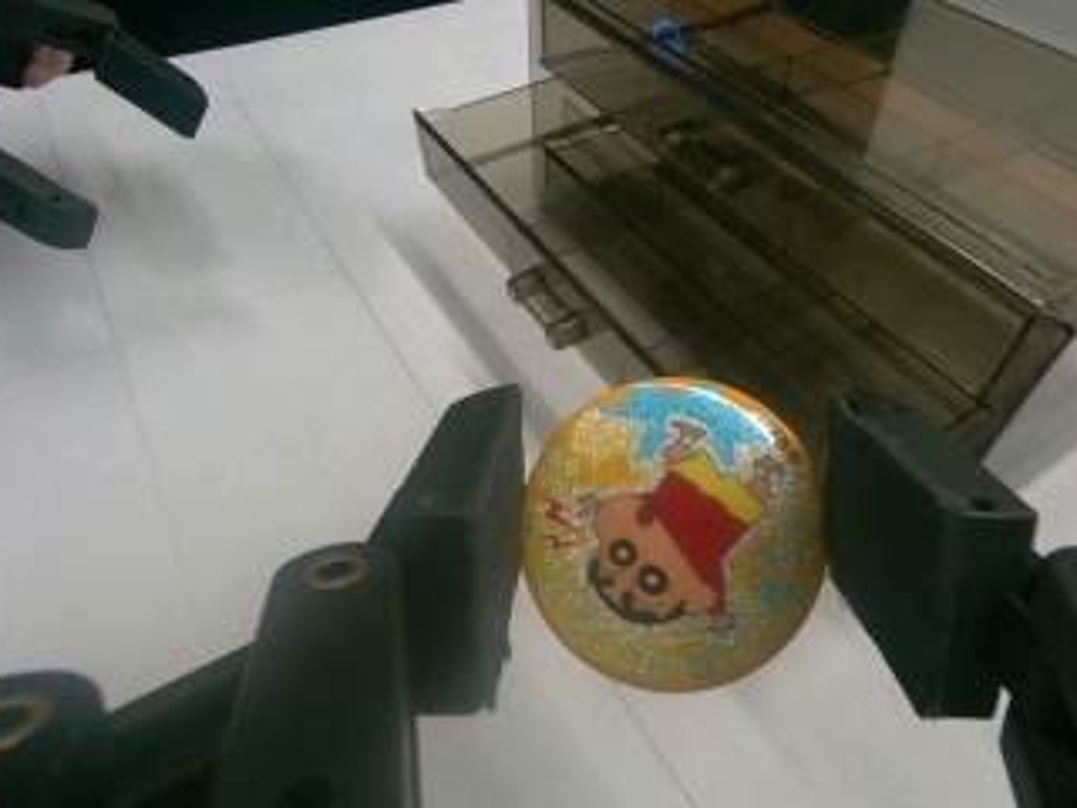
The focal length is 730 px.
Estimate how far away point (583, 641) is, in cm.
8.5
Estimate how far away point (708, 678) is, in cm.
8.4
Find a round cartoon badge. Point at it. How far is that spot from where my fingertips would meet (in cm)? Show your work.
Where the fingertips would meet: pixel (669, 445), depth ≈ 11.2 cm
Round cartoon badge: pixel (674, 560), depth ≈ 8.4 cm
Ahead = object depth - fingertip depth = 8.4 - 11.2 = -2.8 cm
Right of the fingertips ≈ -0.2 cm
Down from the fingertips ≈ 1.1 cm
Total distance = √(ahead² + right² + down²) = √((-2.8)² + (-0.2)² + 1.1²) = 3.0 cm
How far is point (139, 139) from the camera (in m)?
0.377
